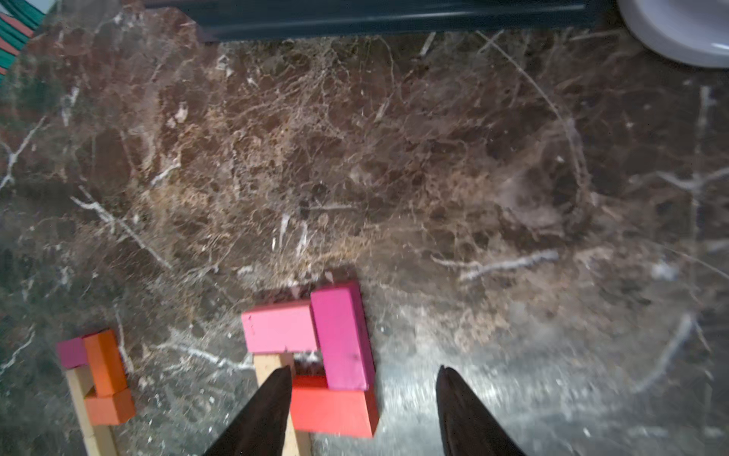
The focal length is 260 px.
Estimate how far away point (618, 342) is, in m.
0.123
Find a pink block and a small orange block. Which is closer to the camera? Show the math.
Pink block: pixel (338, 309), depth ~ 15.9 cm
Small orange block: pixel (112, 409), depth ~ 26.5 cm
Comparison: 15.9 < 26.5
Answer: pink block
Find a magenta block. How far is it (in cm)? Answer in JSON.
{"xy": [72, 350], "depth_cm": 28.4}
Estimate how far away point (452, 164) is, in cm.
14.1
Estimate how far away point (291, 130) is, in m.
0.175
